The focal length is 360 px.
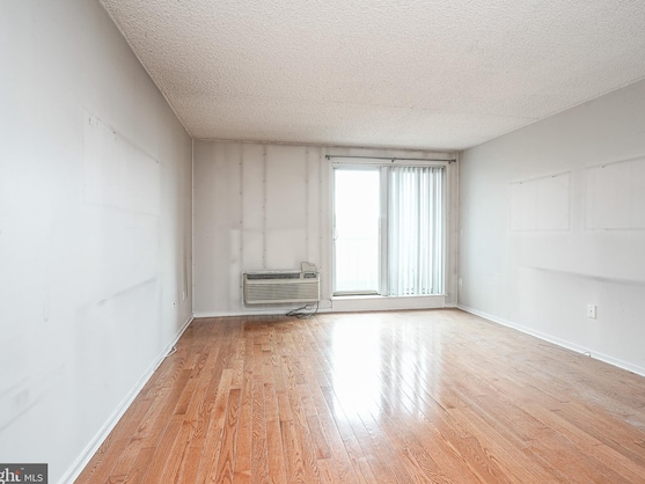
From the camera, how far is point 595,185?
3.21m

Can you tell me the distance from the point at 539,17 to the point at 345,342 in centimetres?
309

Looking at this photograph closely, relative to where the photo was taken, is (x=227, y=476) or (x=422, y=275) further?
(x=422, y=275)

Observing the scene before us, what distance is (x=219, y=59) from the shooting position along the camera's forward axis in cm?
266

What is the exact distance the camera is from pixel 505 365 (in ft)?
10.0

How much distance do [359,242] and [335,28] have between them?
137 inches

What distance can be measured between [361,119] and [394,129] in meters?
0.54

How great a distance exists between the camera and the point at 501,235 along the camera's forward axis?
4534mm

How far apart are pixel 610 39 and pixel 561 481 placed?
2.59 m

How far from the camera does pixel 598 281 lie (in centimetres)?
321

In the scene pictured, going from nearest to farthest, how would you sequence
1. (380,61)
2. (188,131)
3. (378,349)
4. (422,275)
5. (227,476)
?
(227,476) → (380,61) → (378,349) → (188,131) → (422,275)

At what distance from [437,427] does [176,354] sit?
241cm

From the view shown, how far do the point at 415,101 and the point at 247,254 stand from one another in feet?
9.65

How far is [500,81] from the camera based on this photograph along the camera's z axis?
9.59 feet

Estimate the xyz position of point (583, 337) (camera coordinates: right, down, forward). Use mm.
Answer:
(2496, 913, 3351)

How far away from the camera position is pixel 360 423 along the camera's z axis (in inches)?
84.0

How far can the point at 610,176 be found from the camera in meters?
3.07

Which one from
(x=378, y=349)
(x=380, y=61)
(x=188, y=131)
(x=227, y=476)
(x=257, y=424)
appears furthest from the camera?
(x=188, y=131)

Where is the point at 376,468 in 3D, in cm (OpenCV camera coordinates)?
(26, 108, 171)

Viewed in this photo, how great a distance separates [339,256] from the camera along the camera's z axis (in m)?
5.35

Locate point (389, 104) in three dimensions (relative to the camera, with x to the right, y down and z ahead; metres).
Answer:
(0.66, -1.34, 3.50)

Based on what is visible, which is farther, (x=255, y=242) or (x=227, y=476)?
(x=255, y=242)

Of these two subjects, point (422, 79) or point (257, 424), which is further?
point (422, 79)
